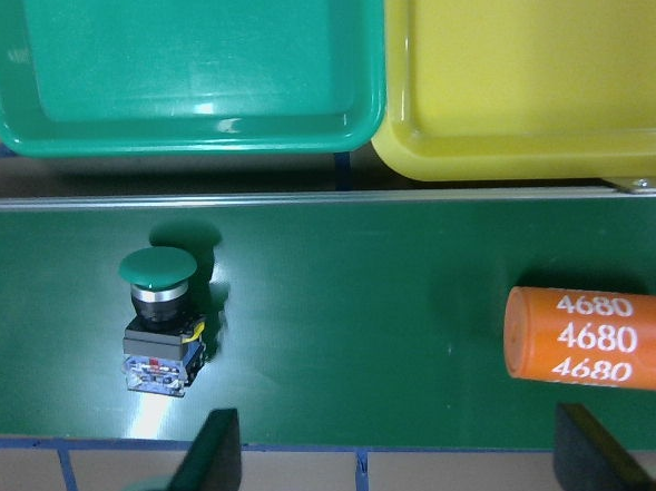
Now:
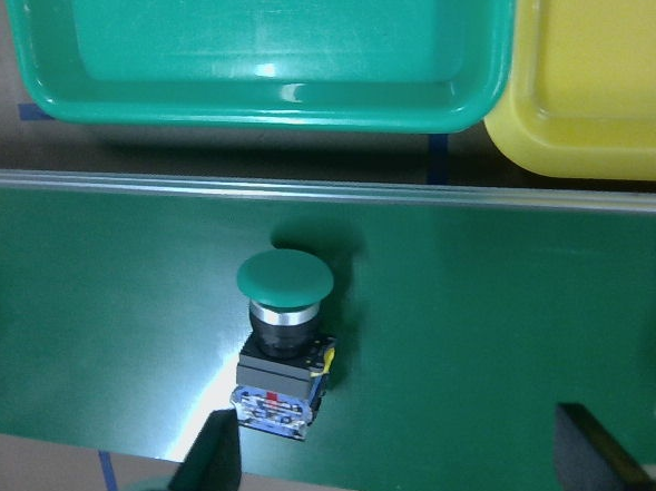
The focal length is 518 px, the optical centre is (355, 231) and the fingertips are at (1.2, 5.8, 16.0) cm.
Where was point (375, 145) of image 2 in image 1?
[294, 165]
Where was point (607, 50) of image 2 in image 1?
[461, 85]
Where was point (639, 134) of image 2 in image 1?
[486, 145]
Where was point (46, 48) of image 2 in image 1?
[12, 97]
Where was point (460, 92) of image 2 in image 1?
[351, 121]
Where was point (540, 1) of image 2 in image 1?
[408, 51]
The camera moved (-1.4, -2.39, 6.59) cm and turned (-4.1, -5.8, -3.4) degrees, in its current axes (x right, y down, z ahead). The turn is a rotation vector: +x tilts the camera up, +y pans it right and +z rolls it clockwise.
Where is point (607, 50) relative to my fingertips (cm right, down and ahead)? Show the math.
Same point in image 1: (461, 85)
Lens distortion: small
With the camera's turn undone = (461, 85) rotated by (4.1, 5.8, 3.4) degrees = (530, 48)
Shift in x = 530 - 607 = -77 px
Pixels from centre = 530 - 355 = 175 px
Depth = (focal length × move right - pixels from centre × move ahead) / shift = (518 × (-1.4) - 175 × 6.59) / (-77) = (-725.2 - 1153.25) / (-77) = -1878.45 / (-77) = 24.4 cm
Right of the camera = (x - centre x) × depth / focal length = (607 - 355) × 24.4 / 518 = 11.9 cm
Down from the camera = (y - centre y) × depth / focal length = (50 - 231) × 24.4 / 518 = -8.5 cm
Offset = (right, down, depth) - fingertips = (11.9, -8.5, 24.4) - (1.2, 5.8, 16.0) = (10.7, -14.3, 8.4) cm
Between the fingers? no
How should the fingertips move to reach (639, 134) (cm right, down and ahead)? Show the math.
Same point in image 1: (486, 145)
Lens distortion: small
With the camera's turn undone = (486, 145) rotated by (4.1, 5.8, 3.4) degrees = (552, 113)
Shift in x = 552 - 639 = -87 px
Pixels from centre = 552 - 355 = 197 px
Depth = (focal length × move right - pixels from centre × move ahead) / shift = (518 × (-1.4) - 197 × 6.59) / (-87) = (-725.2 - 1298.23) / (-87) = -2023.43 / (-87) = 23.3 cm
Right of the camera = (x - centre x) × depth / focal length = (639 - 355) × 23.3 / 518 = 12.8 cm
Down from the camera = (y - centre y) × depth / focal length = (134 - 231) × 23.3 / 518 = -4.4 cm
Offset = (right, down, depth) - fingertips = (12.8, -4.4, 23.3) - (1.2, 5.8, 16.0) = (11.6, -10.2, 7.3) cm
Between the fingers? no
